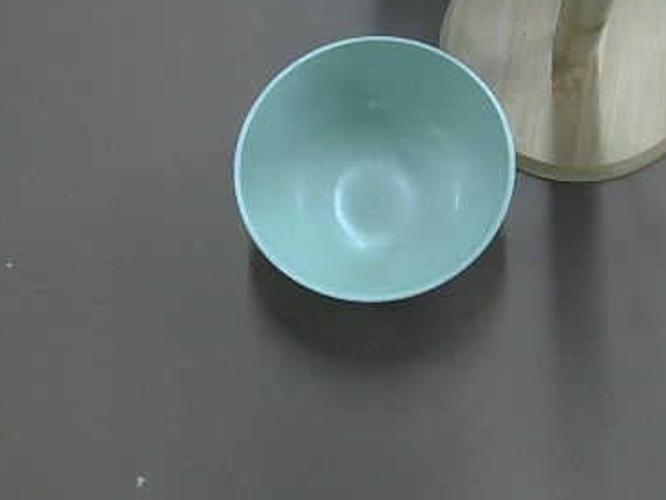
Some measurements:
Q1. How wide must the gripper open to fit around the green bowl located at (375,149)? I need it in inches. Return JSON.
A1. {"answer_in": 5.2}

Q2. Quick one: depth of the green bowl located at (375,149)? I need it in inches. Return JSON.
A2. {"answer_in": 17.6}

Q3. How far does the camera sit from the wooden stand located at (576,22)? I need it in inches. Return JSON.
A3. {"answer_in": 16.2}

